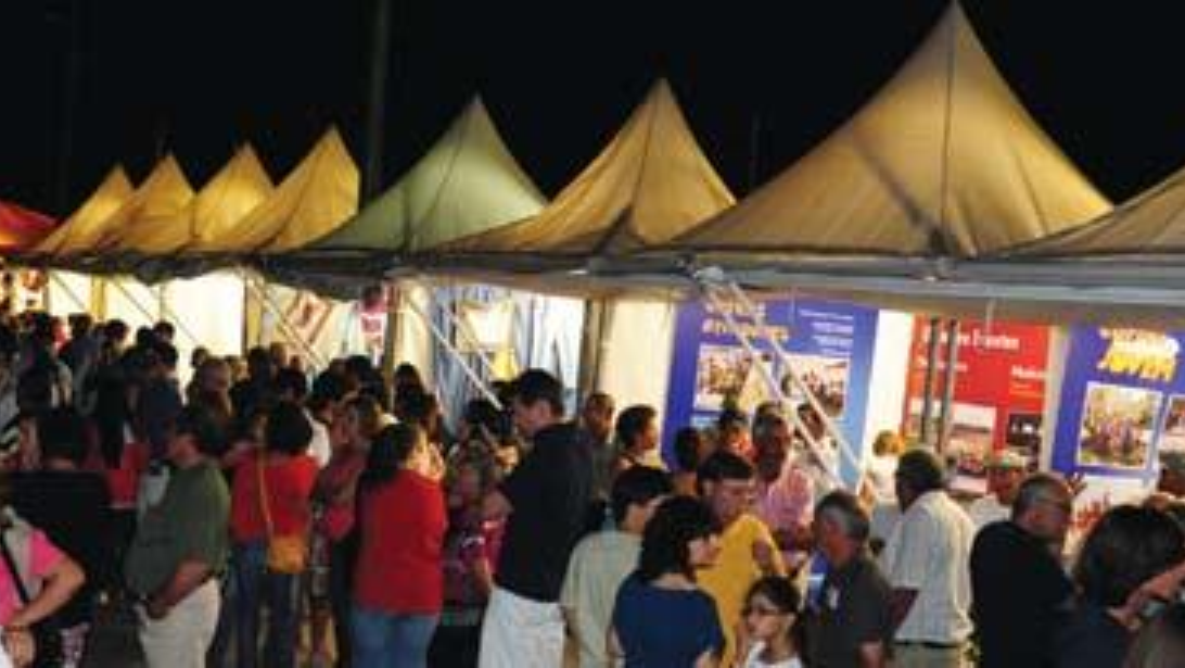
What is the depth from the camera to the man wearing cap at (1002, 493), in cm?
875.8
